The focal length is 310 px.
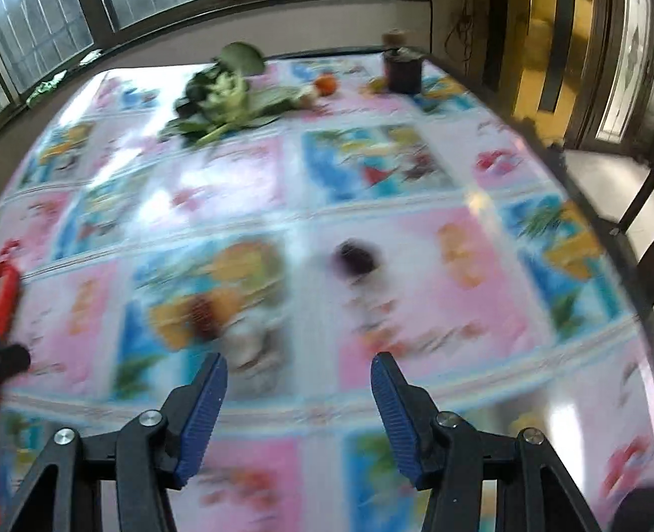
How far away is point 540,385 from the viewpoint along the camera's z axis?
14.5 centimetres

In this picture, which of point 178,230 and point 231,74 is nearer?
point 178,230

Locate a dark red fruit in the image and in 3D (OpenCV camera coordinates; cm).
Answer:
(206, 314), at (-8.0, 3.2, 19.2)

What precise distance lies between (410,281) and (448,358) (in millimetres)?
56

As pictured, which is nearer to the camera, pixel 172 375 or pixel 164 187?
pixel 172 375

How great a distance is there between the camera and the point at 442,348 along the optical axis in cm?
16.8

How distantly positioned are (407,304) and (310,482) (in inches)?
4.65

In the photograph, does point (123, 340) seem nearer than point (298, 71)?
Yes

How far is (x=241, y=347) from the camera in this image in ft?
0.585

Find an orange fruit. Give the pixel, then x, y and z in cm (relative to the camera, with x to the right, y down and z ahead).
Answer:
(327, 84), at (0.5, -24.6, 36.8)

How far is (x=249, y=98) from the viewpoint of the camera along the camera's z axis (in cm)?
38.1

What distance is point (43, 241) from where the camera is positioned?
262 millimetres

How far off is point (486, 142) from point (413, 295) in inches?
8.46

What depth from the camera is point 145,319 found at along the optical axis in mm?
192

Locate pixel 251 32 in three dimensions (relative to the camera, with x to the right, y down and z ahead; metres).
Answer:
(-0.267, -0.921, 0.929)

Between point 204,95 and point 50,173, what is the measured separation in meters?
0.261

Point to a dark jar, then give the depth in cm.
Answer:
(401,71), 34.6 cm

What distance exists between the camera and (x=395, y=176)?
261mm

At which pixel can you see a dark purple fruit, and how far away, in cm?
(354, 257), 19.4 cm

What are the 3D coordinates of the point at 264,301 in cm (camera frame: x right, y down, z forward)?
(-4.0, 2.3, 19.6)

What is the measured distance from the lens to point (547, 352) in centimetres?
15.6
